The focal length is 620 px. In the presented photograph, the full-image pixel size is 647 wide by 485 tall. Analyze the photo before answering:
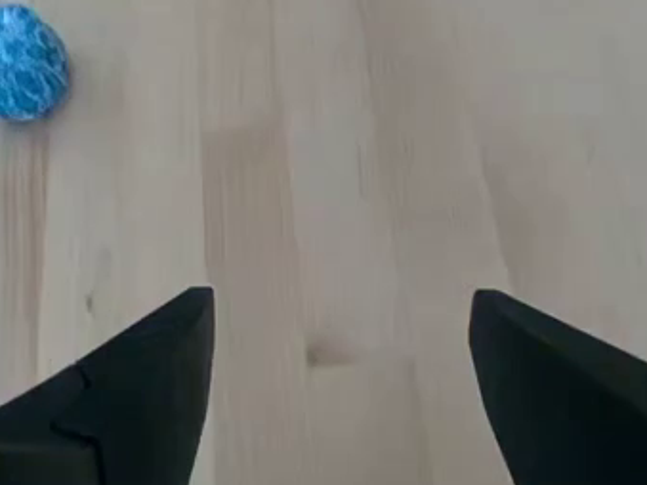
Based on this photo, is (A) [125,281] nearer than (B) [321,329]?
No

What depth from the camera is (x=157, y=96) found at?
34.5 centimetres

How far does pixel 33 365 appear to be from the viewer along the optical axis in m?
0.313

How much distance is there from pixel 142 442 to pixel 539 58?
0.959 ft

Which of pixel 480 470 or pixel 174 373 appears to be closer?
pixel 174 373

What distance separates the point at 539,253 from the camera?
0.921 feet

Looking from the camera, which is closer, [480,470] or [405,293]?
[480,470]

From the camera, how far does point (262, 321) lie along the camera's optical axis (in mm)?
296

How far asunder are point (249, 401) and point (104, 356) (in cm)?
21.8

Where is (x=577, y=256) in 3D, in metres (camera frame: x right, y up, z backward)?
(0.111, -0.006, -0.277)

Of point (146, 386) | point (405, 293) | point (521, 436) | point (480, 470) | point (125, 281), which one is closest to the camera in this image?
point (146, 386)

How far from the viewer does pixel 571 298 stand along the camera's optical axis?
0.273m

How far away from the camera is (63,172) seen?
343 mm

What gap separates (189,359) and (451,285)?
21.1 cm

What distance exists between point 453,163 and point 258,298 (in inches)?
4.50

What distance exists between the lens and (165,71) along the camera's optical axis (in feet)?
1.148

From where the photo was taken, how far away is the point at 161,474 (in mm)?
77

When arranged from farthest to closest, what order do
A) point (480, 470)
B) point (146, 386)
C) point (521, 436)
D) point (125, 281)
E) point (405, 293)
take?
point (125, 281) > point (405, 293) > point (480, 470) > point (521, 436) > point (146, 386)

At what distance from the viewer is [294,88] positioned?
330mm

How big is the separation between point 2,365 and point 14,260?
0.057 meters

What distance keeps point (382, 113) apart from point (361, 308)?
0.329 feet

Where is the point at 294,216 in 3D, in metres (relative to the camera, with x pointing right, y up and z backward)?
(-0.015, 0.013, -0.308)

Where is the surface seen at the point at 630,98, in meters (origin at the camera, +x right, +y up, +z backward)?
(0.143, 0.068, -0.293)
